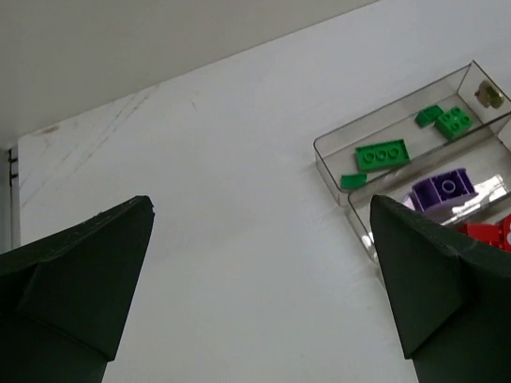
If objects were handed over in order from the top of the image to the bottom, which of the purple brick at (450, 188) or the green brick at (427, 115) would be handed over first?
the green brick
Would cropping away the left half of this picture keep the green brick at (427, 115) in view?
yes
If you were moving the purple brick at (450, 188) instead, would you move it left or right, as the camera sees it, to put it dead centre?
left
